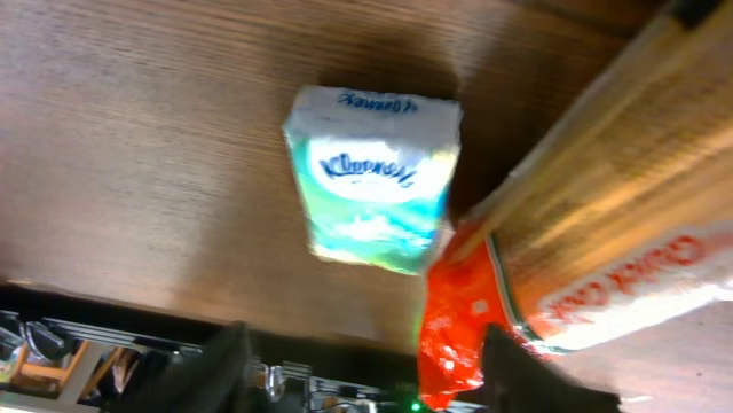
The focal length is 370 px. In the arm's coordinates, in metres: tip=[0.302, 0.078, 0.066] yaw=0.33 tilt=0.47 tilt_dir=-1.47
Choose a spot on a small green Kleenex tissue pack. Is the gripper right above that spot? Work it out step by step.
Small green Kleenex tissue pack: at (372, 178)
Spot straight below the gripper: (379, 202)
Gap right in the picture ≈ -0.002 m
Gap up in the picture ≈ 0.010 m
Picture right, in the arm's axes = (cos(yaw), sin(yaw)) = (cos(0.33), sin(0.33)) = (0.946, 0.324)
Picture up, in the arm's axes = (-sin(yaw), cos(yaw)) = (-0.324, 0.946)
Move = gap right × picture right + gap up × picture up = -0.002 × (0.946, 0.324) + 0.010 × (-0.324, 0.946) = (-0.005, 0.009) m
New position = tip + move = (0.302, 0.078) + (-0.005, 0.009) = (0.297, 0.087) m
Length of the move = √((-0.005)² + 0.009²) = 0.010 m
Lined up (within 0.02 m)? 0.010 < 0.02, so yes
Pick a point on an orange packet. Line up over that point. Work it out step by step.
Orange packet: at (594, 252)
Spot straight below the gripper: (379, 202)
Gap right in the picture ≈ 0.058 m
Gap up in the picture ≈ 0.014 m (as if seen from straight overhead; perspective puts the point's pixel below the landing spot)
Picture right, in the arm's axes = (cos(yaw), sin(yaw)) = (cos(0.33), sin(0.33)) = (0.946, 0.324)
Picture up, in the arm's axes = (-sin(yaw), cos(yaw)) = (-0.324, 0.946)
Move = gap right × picture right + gap up × picture up = 0.058 × (0.946, 0.324) + 0.014 × (-0.324, 0.946) = (0.050, 0.032) m
New position = tip + move = (0.302, 0.078) + (0.050, 0.032) = (0.352, 0.110) m
Length of the move = √(0.050² + 0.032²) = 0.059 m
Lined up before moving (within 0.02 m)? 0.059 ≥ 0.02, so no
